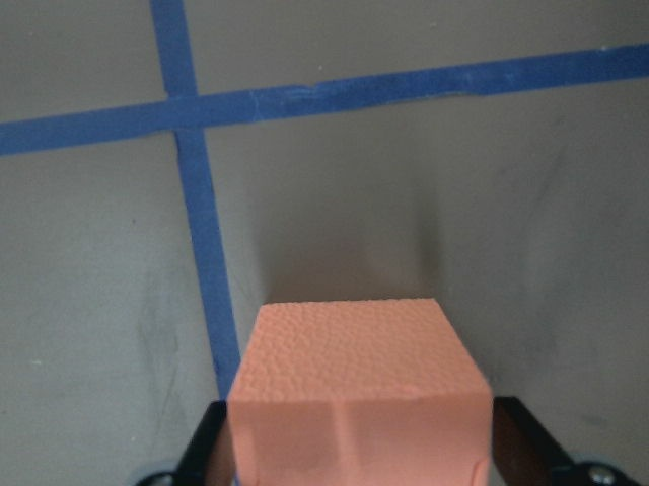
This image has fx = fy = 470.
(1) closer to camera: the spot at pixel (437, 321) or the spot at pixel (54, 403)?
A. the spot at pixel (437, 321)
B. the spot at pixel (54, 403)
Solution: A
(2) The spot at pixel (623, 401) vs the spot at pixel (332, 471): how much deeper into the scene is the first?
A. 13 cm
B. 6 cm
Solution: B
(3) Check: the spot at pixel (391, 172) nearer than 6 cm to camera?
A. Yes
B. No
Solution: B
(4) Taking 25 cm as the threshold, is the spot at pixel (411, 264) beyond it from the camera?
A. No
B. Yes
Solution: A
(5) Has the spot at pixel (526, 382) got more than 8 cm of space between it and the camera?
A. Yes
B. No
Solution: A
